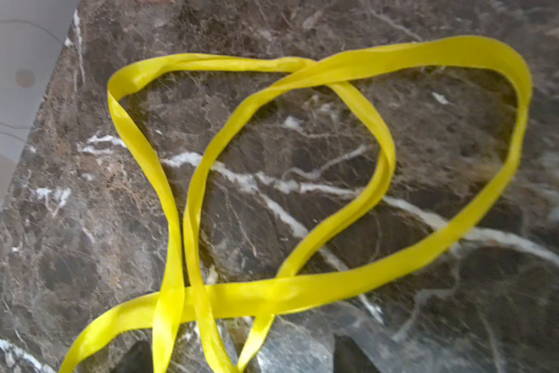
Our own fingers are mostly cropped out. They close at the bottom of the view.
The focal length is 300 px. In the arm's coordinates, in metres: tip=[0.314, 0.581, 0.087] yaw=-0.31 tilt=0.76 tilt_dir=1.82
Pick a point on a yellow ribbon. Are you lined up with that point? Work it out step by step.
Yellow ribbon: at (200, 303)
Where the gripper would land if it went straight down: (296, 313)
Offset right in the picture ≈ -0.049 m
Offset up in the picture ≈ 0.001 m
Picture right, in the arm's axes = (cos(yaw), sin(yaw)) = (cos(-0.31), sin(-0.31)) = (0.952, -0.305)
Picture up, in the arm's axes = (-sin(yaw), cos(yaw)) = (0.305, 0.952)
Move = offset right * picture right + offset up * picture up = -0.049 * (0.952, -0.305) + 0.001 * (0.305, 0.952) = (-0.046, 0.016) m
Target = tip + move = (0.314, 0.581) + (-0.046, 0.016) = (0.268, 0.597) m
Distance to move = sqrt((-0.046)^2 + 0.016^2) = 0.049 m
Lined up (within 0.02 m)? 0.049 >= 0.02, so no
